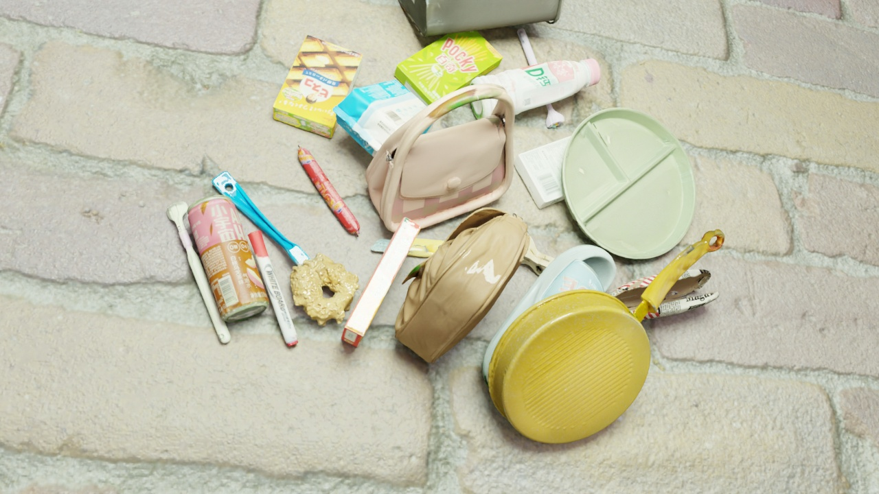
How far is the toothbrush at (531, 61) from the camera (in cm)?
100.5
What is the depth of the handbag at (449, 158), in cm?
78.4
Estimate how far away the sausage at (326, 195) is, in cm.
84.6
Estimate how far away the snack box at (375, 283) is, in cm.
77.5
